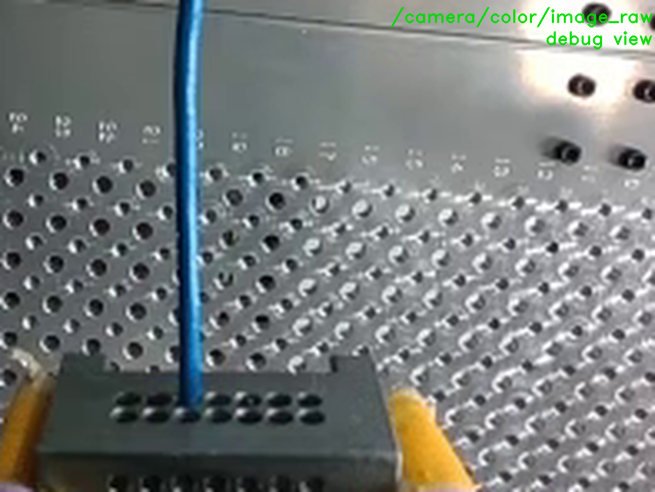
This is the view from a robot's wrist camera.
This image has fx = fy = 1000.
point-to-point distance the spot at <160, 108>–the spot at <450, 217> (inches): 6
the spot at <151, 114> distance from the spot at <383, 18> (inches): 4
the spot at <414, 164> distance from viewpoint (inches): 18
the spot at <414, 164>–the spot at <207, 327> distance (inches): 5
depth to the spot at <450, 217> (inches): 19
